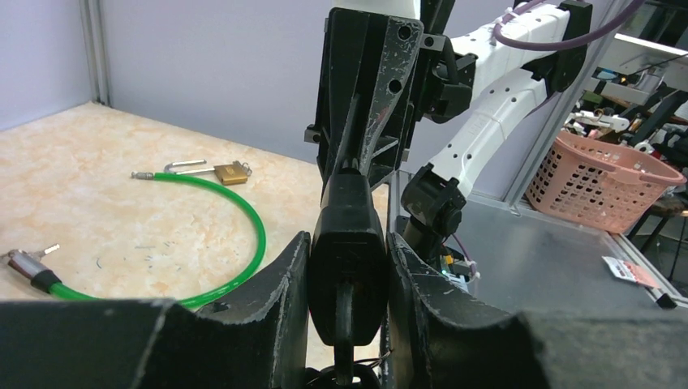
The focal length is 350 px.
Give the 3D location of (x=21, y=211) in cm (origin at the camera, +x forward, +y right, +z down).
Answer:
(46.7, -44.2, 2.4)

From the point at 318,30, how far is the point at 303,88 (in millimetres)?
125

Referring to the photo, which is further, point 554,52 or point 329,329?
point 554,52

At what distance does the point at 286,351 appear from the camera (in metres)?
0.086

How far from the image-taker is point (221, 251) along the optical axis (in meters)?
0.495

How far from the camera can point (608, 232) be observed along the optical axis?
2.752 ft

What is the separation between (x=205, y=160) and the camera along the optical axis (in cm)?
68.9

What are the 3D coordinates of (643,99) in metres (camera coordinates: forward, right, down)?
(0.810, 0.687, -0.223)

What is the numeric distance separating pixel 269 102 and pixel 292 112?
5.6 centimetres

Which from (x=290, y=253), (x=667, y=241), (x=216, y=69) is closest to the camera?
(x=290, y=253)

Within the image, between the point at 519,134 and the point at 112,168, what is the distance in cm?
80.8

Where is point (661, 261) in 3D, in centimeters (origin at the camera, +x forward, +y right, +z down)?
(236.5, 212.9, 45.7)

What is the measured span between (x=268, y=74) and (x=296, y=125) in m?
0.125

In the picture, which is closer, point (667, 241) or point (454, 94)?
point (454, 94)

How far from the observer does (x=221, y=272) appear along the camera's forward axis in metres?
0.463

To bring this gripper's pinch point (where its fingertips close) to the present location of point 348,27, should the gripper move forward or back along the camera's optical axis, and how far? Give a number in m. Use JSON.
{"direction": "forward", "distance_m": 0.060}

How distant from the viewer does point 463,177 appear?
496mm

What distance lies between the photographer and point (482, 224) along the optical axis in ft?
2.416

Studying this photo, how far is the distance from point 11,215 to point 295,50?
1.794 ft

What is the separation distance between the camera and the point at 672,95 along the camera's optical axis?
1047 millimetres

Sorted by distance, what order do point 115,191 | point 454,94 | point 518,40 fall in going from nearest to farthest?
point 454,94
point 518,40
point 115,191

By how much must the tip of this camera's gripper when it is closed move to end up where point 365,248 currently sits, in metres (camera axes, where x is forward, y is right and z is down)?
(-0.034, 0.005, -0.002)

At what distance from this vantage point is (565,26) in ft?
1.415

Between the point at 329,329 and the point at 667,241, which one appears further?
the point at 667,241

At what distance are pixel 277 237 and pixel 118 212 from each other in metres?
0.235

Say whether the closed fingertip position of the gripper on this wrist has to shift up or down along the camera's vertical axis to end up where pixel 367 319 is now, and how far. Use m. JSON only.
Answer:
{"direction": "down", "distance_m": 0.024}

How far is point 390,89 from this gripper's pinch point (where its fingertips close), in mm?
109
